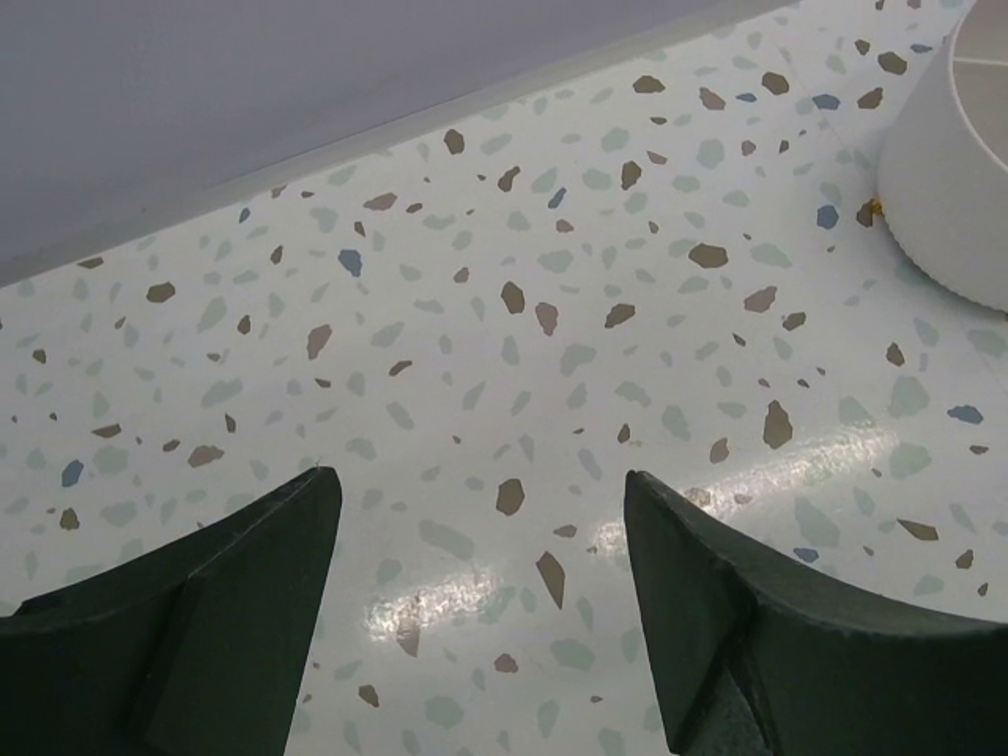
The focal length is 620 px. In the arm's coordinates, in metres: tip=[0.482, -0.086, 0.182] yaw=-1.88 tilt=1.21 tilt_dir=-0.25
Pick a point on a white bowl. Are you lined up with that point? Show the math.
White bowl: at (942, 164)
Going straight down, the gripper lands at: (543, 551)
Error right in the image ≈ 0.186 m
Error up in the image ≈ 0.154 m
Image right, in the arm's axes = (cos(yaw), sin(yaw)) = (cos(-1.88), sin(-1.88)) = (-0.304, -0.953)
Image up, in the arm's axes = (-sin(yaw), cos(yaw)) = (0.953, -0.304)
Move = error right × image right + error up × image up = 0.186 × (-0.304, -0.953) + 0.154 × (0.953, -0.304) = (0.090, -0.224) m
New position = tip + move = (0.482, -0.086) + (0.090, -0.224) = (0.572, -0.310) m
Distance to move = √(0.090² + (-0.224)²) = 0.241 m
Lined up (within 0.02 m)? 0.241 ≥ 0.02, so no
